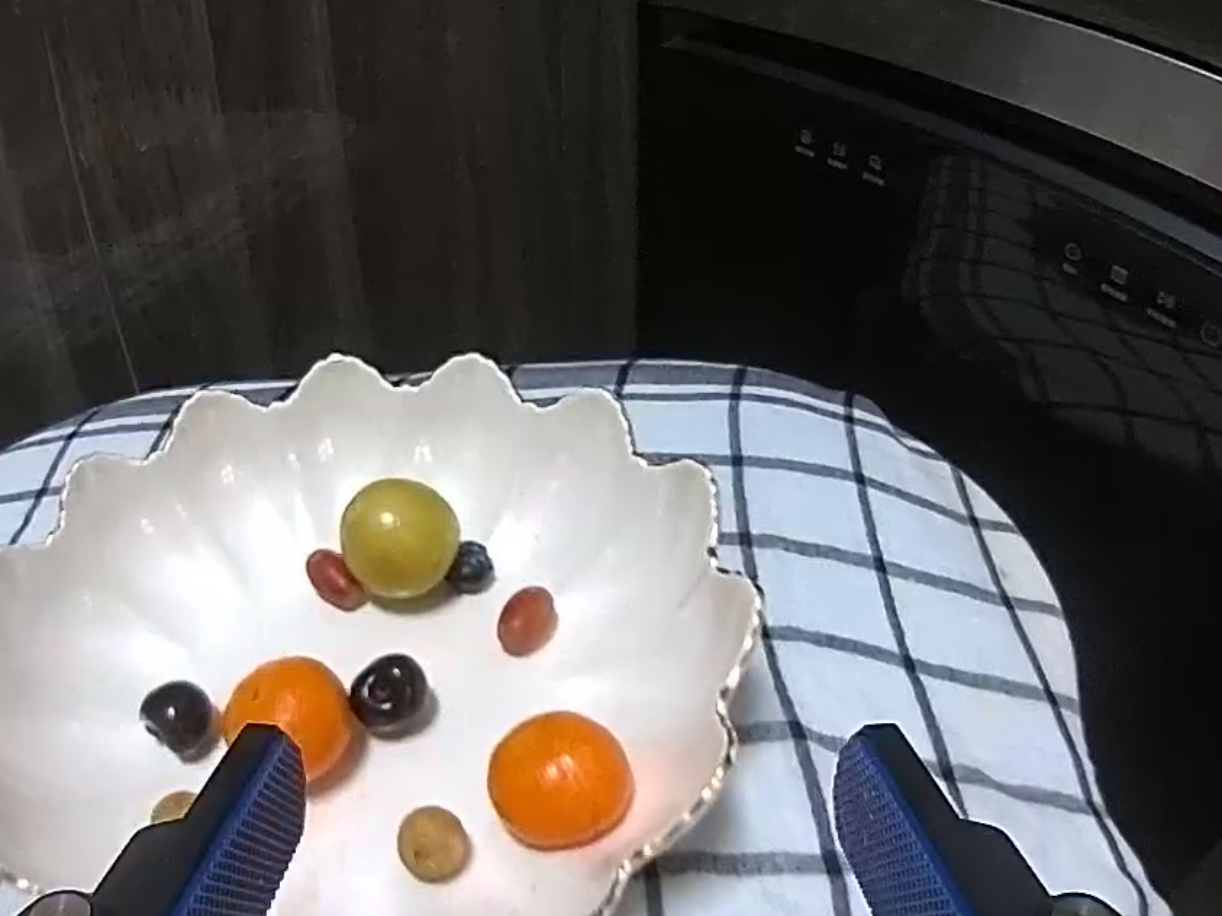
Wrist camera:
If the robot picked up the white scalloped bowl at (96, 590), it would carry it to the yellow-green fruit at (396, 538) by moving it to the right in the frame.
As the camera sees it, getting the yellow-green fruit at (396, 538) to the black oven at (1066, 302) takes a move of 31.9 centimeters to the right, 11.4 centimeters up and 6.1 centimeters forward.
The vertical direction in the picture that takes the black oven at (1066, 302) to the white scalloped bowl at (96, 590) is down.
